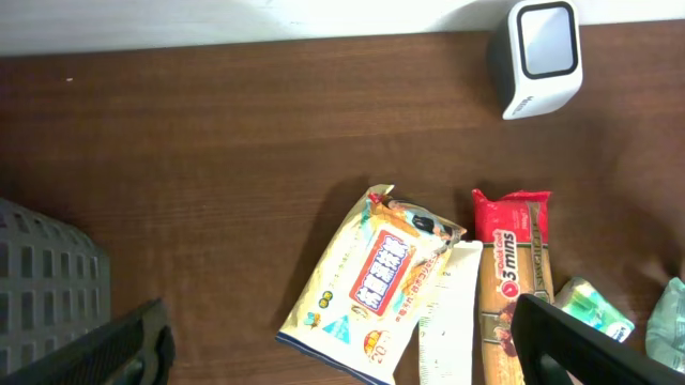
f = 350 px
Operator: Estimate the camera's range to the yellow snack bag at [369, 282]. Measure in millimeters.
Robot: 373
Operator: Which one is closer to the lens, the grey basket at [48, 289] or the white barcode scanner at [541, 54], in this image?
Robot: grey basket
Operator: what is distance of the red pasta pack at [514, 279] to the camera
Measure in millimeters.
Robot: 381
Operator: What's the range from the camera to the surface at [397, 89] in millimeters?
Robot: 472
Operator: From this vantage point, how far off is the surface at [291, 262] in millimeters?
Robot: 410
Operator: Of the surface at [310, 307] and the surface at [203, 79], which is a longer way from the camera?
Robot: surface at [203, 79]
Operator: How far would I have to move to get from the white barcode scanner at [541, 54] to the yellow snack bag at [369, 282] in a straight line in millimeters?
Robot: 337
